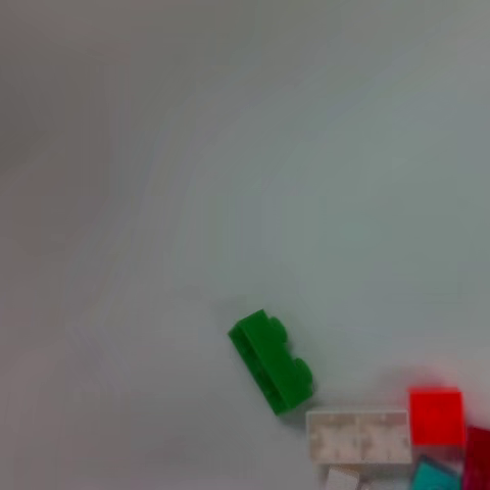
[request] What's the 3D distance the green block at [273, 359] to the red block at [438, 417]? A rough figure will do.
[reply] 5 cm
